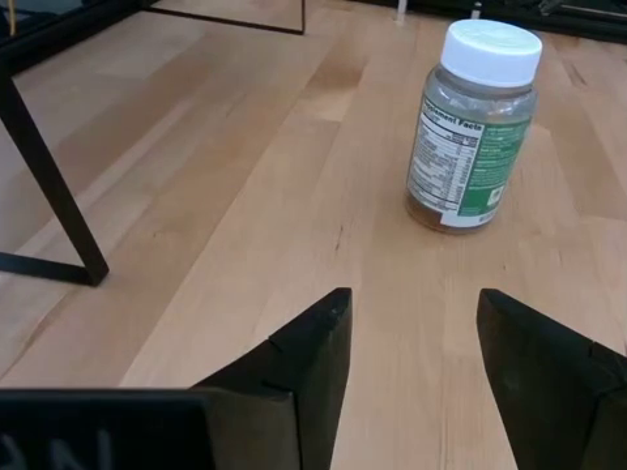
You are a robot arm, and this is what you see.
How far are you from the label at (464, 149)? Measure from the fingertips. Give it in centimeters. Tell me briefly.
My estimate: 14.2 centimetres.

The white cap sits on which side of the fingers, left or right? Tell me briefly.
The white cap? right.

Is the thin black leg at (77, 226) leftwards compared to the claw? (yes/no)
Yes

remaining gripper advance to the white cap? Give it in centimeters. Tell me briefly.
Approximately 12.4 centimetres.

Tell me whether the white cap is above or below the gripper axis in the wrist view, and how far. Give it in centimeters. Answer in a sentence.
Offset is 7.2 centimetres up.

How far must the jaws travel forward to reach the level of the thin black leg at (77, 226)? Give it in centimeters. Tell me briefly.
Approximately 8.5 centimetres.

